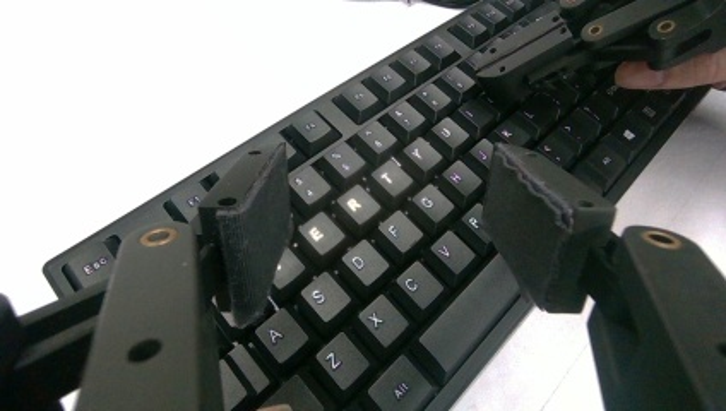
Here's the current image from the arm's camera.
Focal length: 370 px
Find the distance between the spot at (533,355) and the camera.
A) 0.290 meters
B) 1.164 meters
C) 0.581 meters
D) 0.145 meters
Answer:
D
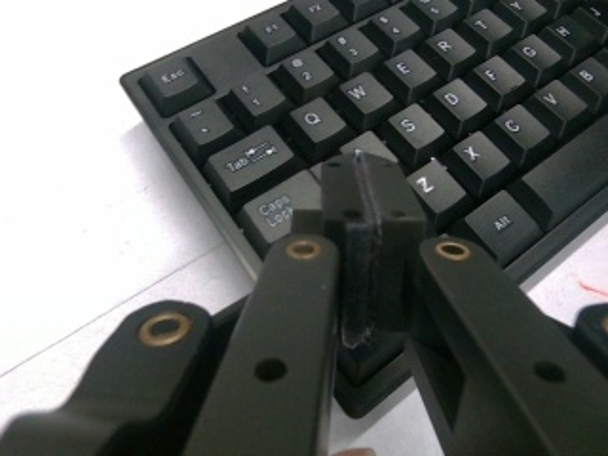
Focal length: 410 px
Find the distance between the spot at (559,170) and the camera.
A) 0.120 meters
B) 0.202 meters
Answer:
A
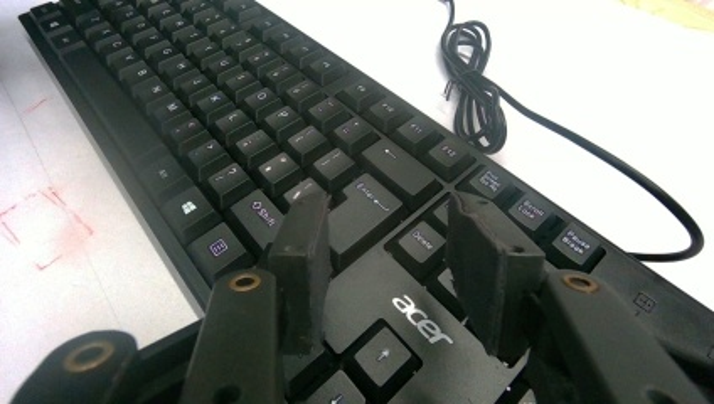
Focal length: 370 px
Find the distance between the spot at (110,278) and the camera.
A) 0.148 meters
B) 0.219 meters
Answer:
A
